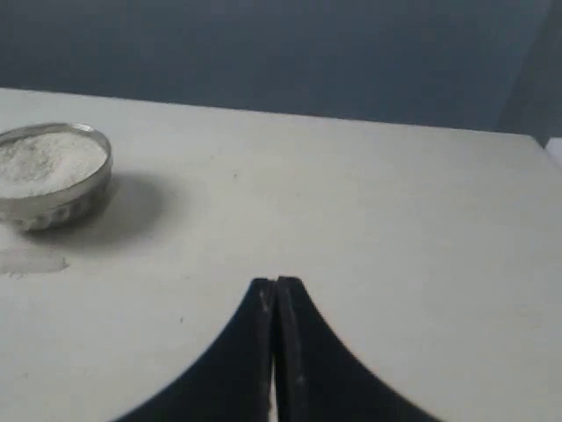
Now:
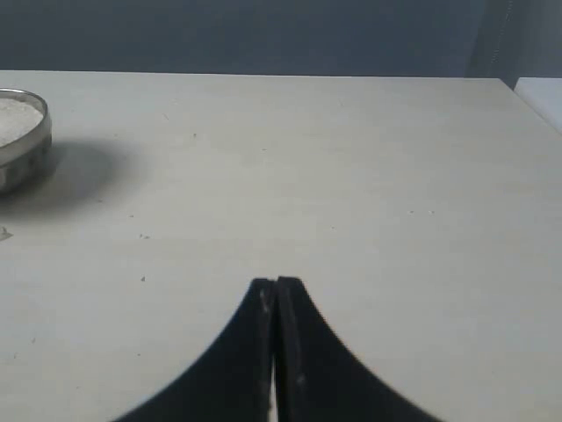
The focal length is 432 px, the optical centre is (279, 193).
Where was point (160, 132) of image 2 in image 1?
[205, 171]
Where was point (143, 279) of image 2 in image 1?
[186, 317]
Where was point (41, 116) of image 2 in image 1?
[105, 156]
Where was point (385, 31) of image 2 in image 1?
[422, 78]
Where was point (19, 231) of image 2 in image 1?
[77, 262]
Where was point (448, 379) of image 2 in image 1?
out of view
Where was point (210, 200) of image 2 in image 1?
[249, 243]
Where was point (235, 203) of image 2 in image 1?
[272, 249]
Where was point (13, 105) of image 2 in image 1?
[80, 142]
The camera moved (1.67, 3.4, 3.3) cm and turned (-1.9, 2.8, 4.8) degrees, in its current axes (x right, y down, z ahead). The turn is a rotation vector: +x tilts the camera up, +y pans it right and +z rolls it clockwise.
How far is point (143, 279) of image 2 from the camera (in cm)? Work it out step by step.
Match in image 1: (186, 317)
Lens distortion: small
With the camera's turn undone = (186, 317) rotated by (1.9, -2.8, -4.8) degrees = (175, 311)
Parallax in x = 175 − 143 = 32 px
Pixels from centre = 175 − 279 = -104 px
Depth = (focal length × move right − pixels from centre × move ahead) / parallax = (432 × 1.67 − (-104) × 3.3) / 32 = (721.44 − (-343.2)) / 32 = 1064.64 / 32 = 33.3 cm
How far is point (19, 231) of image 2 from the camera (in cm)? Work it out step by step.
Match in image 1: (77, 262)
Lens distortion: small
With the camera's turn undone = (77, 262) rotated by (1.9, -2.8, -4.8) degrees = (58, 267)
Parallax in x = 58 − 19 = 39 px
Pixels from centre = 58 − 279 = -221 px
Depth = (focal length × move right − pixels from centre × move ahead) / parallax = (432 × 1.67 − (-221) × 3.3) / 39 = (721.44 − (-729.3)) / 39 = 1450.74 / 39 = 37.2 cm
